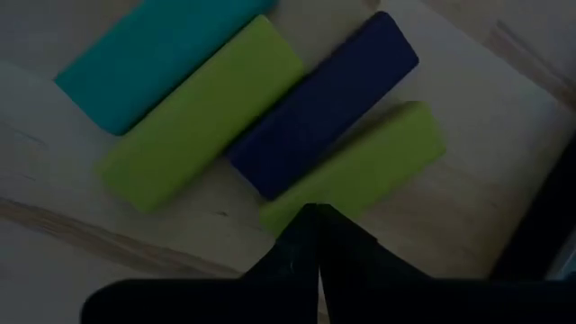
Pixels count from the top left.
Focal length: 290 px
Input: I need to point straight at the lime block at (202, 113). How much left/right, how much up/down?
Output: Left 4.0 cm, up 3.7 cm.
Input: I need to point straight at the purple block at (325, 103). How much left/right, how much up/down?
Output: Right 0.2 cm, up 3.9 cm.
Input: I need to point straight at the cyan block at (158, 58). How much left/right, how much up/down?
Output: Left 5.3 cm, up 5.4 cm.
